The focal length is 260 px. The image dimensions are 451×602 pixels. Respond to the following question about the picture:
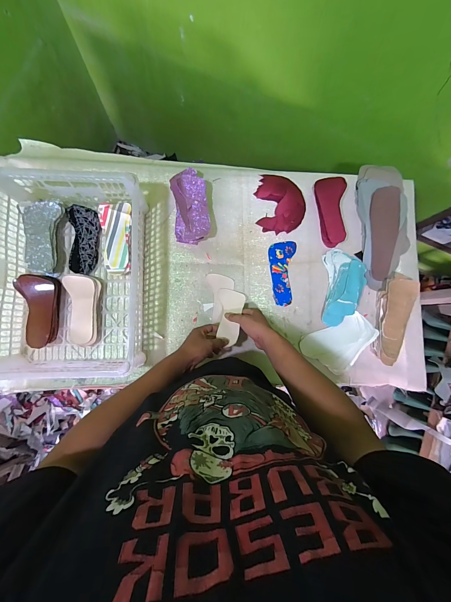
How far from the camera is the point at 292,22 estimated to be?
2.299 ft

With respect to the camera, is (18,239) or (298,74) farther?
(298,74)

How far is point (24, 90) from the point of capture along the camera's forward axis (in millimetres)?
841

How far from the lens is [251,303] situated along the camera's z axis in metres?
0.72

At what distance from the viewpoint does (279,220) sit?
73.6cm

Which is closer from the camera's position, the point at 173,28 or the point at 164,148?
the point at 173,28

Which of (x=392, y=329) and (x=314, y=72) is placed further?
(x=314, y=72)

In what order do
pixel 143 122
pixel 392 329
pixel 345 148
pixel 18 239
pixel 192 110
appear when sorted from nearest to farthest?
pixel 18 239
pixel 392 329
pixel 345 148
pixel 192 110
pixel 143 122

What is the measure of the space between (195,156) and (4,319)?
1.13 metres

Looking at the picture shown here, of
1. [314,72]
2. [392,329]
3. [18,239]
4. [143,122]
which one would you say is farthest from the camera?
[143,122]

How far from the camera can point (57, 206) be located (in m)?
0.64

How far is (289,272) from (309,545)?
61.9 cm

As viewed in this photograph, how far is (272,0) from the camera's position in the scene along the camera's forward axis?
679 mm

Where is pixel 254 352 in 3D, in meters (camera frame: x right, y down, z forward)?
(0.079, 0.139, 0.709)

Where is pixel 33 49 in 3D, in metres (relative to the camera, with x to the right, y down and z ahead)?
(-0.591, -0.776, 0.813)

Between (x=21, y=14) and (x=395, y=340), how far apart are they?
53.70 inches

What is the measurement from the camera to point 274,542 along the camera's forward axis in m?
0.18

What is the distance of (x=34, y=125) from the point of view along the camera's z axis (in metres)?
0.93

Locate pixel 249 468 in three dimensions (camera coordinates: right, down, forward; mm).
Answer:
(22, 158, 249)

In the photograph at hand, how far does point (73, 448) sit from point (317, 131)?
1.12 meters

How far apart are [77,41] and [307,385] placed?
4.337 feet

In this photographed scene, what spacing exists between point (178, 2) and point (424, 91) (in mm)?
702

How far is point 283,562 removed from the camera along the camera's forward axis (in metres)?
0.17
